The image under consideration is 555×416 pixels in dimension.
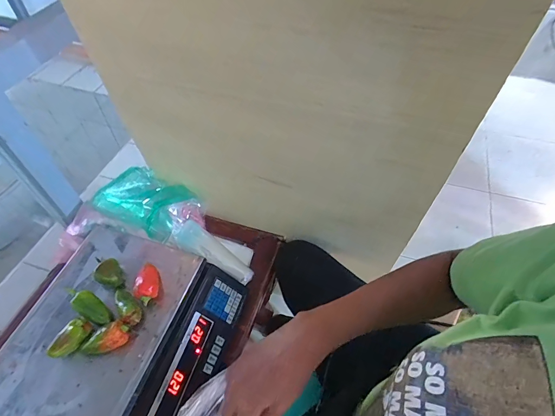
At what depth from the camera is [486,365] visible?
24.3 cm

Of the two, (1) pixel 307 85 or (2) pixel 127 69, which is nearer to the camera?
(1) pixel 307 85

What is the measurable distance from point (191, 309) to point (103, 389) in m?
0.163

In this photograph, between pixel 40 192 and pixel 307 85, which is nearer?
pixel 307 85

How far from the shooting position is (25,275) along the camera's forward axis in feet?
3.531

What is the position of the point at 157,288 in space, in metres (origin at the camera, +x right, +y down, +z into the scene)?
(-0.195, 0.132, 0.557)

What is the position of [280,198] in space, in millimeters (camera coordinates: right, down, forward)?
(5, -18, 651)

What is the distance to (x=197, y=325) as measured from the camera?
1.895 feet

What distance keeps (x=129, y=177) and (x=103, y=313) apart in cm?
30.7

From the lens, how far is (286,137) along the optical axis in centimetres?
51.1

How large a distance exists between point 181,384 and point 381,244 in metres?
0.426

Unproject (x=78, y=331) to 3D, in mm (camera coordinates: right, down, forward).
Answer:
(-294, 182, 501)

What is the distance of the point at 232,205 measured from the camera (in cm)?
72.1

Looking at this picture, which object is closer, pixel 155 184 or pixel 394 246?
pixel 394 246

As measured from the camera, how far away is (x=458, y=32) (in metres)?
0.314

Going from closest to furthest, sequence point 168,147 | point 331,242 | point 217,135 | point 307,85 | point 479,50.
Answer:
1. point 479,50
2. point 307,85
3. point 217,135
4. point 168,147
5. point 331,242

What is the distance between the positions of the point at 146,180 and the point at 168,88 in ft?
0.954

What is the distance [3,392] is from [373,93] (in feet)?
2.107

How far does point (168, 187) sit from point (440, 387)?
0.620 meters

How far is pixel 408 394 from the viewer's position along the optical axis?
0.276 meters

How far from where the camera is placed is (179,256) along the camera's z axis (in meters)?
0.610

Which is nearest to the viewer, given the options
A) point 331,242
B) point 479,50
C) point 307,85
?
point 479,50

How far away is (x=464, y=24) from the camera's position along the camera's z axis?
30.7 centimetres
